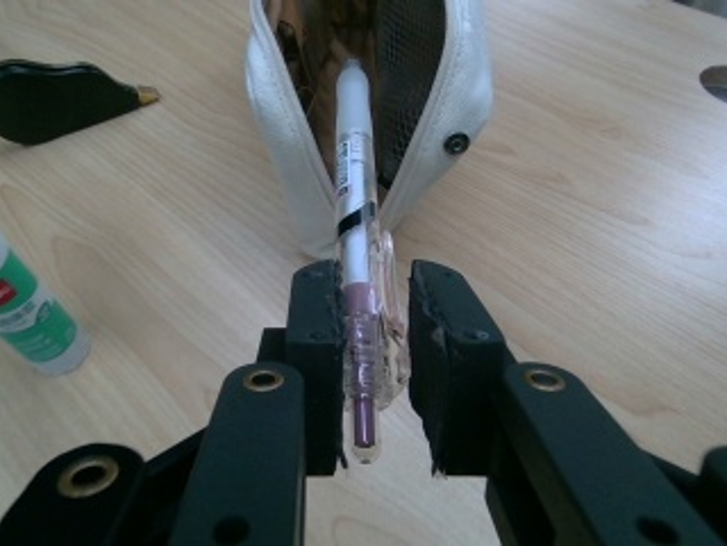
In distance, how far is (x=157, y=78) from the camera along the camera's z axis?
1.105 feet

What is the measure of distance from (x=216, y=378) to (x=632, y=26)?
0.40 metres

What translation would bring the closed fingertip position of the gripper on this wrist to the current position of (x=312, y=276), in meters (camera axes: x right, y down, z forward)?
(-0.012, -0.006, -0.017)

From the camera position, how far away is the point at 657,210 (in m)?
0.28

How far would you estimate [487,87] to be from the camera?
188 mm

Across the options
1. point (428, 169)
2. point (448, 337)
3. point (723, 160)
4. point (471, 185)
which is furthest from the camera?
point (723, 160)

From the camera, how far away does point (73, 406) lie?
20.5 centimetres

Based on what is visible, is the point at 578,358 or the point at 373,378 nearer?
the point at 373,378

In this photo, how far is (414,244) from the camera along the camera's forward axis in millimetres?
263

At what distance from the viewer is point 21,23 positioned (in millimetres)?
372

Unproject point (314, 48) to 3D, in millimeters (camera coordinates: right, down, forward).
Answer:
(-31, -141, 309)

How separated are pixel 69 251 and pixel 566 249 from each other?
26.2cm

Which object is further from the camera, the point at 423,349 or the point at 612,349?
the point at 612,349

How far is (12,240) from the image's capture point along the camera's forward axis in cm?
25.3

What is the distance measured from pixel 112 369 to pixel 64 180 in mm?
133

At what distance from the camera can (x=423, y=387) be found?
86 millimetres

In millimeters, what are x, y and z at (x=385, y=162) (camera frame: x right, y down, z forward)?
(9, -48, 217)

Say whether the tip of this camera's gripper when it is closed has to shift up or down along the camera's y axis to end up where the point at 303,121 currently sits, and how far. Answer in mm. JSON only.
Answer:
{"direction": "up", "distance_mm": 64}

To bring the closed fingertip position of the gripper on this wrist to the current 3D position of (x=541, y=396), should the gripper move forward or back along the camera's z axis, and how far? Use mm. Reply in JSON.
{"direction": "back", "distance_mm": 44}

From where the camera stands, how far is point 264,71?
18.0 cm

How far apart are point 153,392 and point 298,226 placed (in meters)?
0.10

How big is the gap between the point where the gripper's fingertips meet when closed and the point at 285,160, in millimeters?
104

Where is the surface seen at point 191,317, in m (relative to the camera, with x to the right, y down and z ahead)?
(-0.082, 0.021, 0.232)

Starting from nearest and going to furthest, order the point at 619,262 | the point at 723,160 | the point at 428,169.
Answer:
the point at 428,169 → the point at 619,262 → the point at 723,160

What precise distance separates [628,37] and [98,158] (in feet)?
1.27

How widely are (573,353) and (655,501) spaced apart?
0.19 metres

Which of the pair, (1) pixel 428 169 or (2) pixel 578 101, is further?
(2) pixel 578 101
